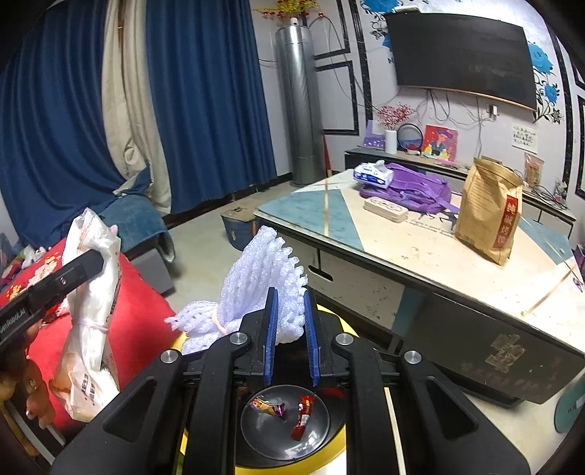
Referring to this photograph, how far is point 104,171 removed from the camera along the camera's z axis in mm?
1226

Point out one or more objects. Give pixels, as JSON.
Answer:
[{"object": "yellow bin", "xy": [329, 459]}]

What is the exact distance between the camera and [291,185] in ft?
7.924

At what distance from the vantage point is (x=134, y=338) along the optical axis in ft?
0.691

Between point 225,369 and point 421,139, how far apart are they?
204.0 cm

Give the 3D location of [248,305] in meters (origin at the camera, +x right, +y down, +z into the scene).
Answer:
(-0.027, 0.041, 0.136)

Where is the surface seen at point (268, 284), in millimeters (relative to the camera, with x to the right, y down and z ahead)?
(-13, 25, 126)

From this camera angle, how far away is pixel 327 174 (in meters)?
2.455

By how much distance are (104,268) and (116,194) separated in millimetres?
1705

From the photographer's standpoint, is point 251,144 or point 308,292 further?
point 251,144

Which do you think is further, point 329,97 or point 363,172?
point 329,97

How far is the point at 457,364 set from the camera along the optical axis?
426mm

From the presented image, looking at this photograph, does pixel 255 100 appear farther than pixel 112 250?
Yes

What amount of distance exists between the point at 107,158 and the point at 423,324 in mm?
2074

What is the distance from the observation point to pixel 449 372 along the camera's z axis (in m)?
0.458

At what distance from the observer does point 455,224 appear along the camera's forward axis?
1.961ft

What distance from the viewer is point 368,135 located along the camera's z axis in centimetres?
183.0

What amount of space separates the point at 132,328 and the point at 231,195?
2.095 metres
